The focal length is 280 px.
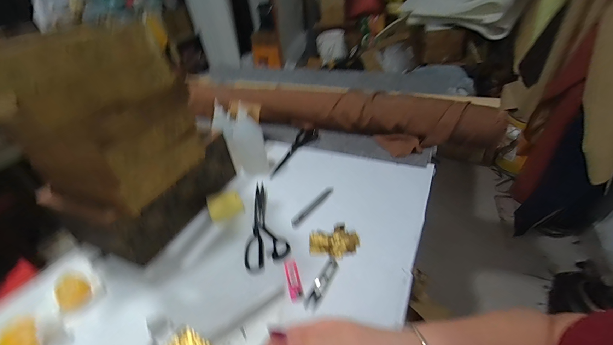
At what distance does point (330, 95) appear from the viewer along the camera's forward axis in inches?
38.17

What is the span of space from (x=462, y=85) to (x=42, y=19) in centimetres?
240.9

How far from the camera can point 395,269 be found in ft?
1.704

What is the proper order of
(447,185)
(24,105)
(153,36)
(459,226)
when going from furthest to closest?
1. (153,36)
2. (447,185)
3. (459,226)
4. (24,105)

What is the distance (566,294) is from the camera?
1.001 m

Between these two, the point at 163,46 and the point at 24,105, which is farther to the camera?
the point at 163,46

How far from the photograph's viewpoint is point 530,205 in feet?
4.071

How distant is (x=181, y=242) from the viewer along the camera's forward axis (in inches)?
24.36

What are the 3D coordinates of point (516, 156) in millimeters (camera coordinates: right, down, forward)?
(1080, -83, 1450)

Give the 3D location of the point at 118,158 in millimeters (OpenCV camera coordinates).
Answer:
(-304, -23, 456)

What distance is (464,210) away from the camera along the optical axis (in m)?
1.496

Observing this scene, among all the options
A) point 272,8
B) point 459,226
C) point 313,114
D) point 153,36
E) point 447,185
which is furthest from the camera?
point 272,8

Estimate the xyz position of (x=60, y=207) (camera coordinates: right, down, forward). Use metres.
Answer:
(-0.476, 0.067, 0.547)

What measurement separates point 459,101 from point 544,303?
0.878 metres

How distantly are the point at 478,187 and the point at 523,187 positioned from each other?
0.806ft

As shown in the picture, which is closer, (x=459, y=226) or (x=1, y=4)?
(x=459, y=226)

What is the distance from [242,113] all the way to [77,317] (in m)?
0.518

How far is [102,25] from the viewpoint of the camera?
1.243ft

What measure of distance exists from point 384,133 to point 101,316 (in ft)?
2.567

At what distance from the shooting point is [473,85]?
5.132 ft

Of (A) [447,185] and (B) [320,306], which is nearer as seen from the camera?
(B) [320,306]

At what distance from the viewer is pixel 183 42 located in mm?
2218

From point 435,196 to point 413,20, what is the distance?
115.4 cm
